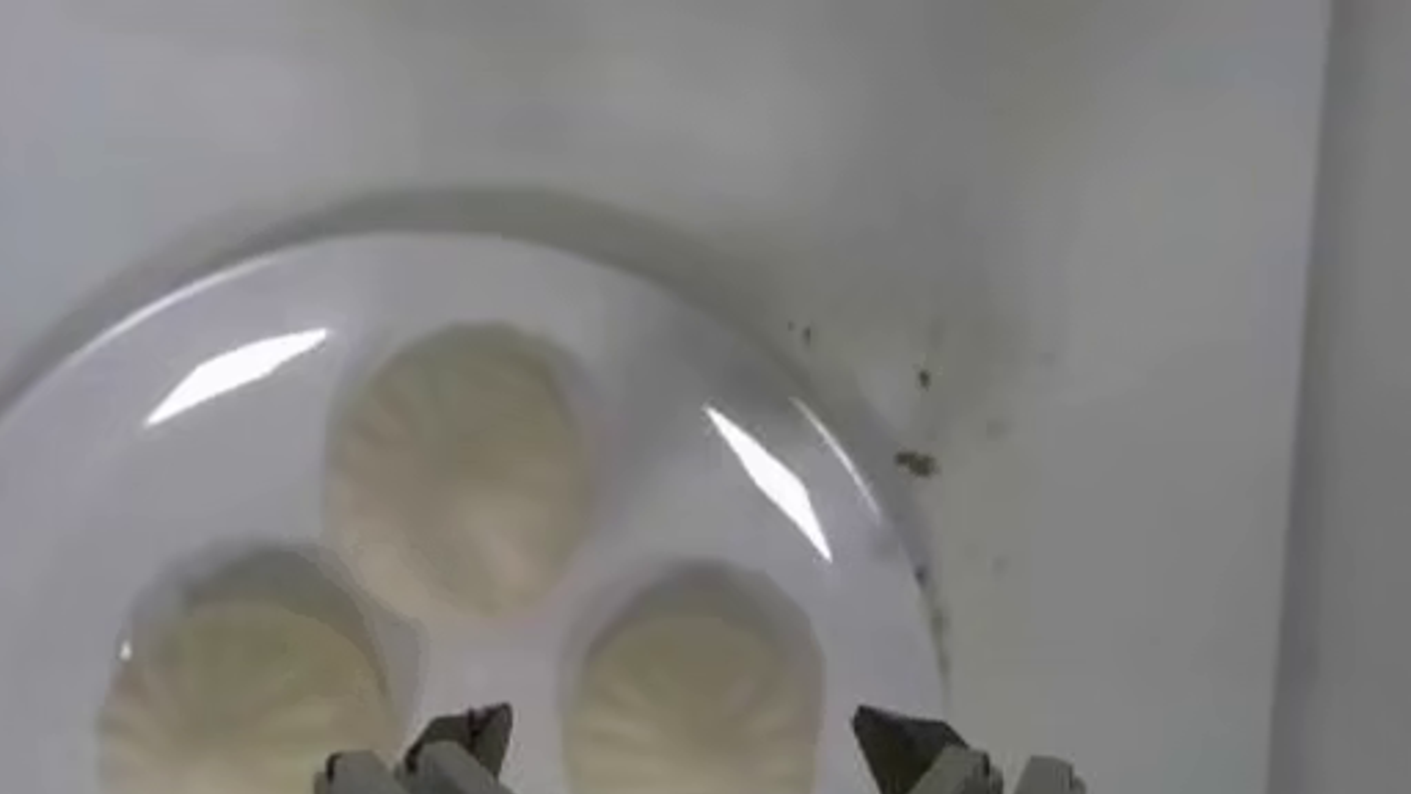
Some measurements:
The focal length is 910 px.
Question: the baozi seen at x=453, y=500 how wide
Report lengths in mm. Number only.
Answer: 81

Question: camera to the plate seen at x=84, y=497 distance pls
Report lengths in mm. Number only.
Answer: 258

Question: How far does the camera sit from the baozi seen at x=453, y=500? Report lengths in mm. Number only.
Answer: 279

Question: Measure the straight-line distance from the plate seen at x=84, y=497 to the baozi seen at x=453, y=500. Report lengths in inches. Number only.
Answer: 4.1

